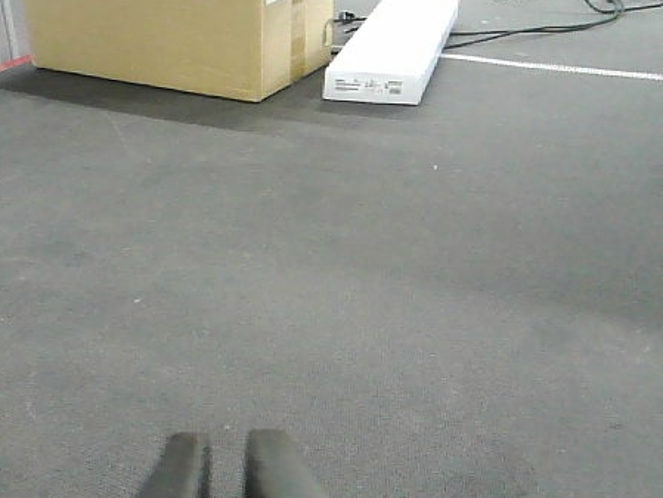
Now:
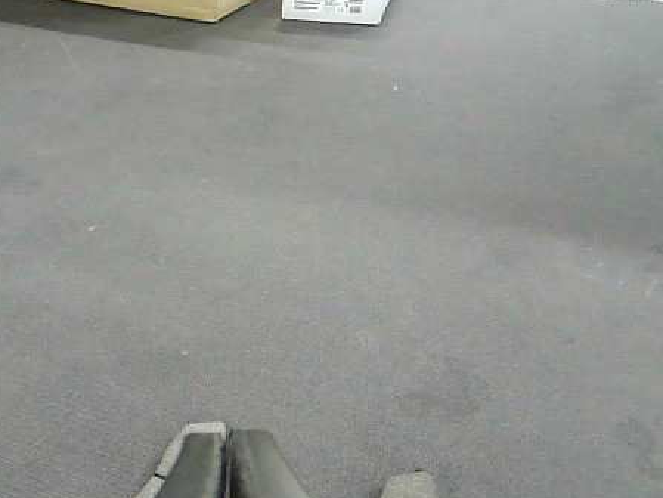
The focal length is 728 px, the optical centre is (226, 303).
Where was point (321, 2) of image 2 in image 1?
[361, 83]
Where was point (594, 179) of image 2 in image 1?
[638, 260]
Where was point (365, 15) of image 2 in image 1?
[404, 96]
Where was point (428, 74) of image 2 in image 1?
[468, 153]
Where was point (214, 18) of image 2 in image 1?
[258, 98]
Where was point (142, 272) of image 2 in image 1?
[186, 345]
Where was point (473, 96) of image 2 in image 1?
[513, 176]
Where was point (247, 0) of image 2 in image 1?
[289, 81]
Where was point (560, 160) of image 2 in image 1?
[603, 240]
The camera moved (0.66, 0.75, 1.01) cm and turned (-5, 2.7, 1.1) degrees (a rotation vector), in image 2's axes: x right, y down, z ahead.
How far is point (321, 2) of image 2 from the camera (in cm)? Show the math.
In image 1: (361, 83)
Lens distortion: small
Corrected for the turn = (361, 83) rotated by (5, -2.7, -1.1) degrees = (324, 11)
Parallax in y = 11 - 2 = 9 px, too small to triangulate
Estimated depth ≈ 101.6 cm
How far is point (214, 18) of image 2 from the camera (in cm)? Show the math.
In image 1: (258, 98)
Lens distortion: small
Corrected for the turn = (258, 98) rotated by (5, -2.7, -1.1) degrees = (219, 27)
Parallax in y = 27 - 18 = 9 px, too small to triangulate
Estimated depth ≈ 103.7 cm
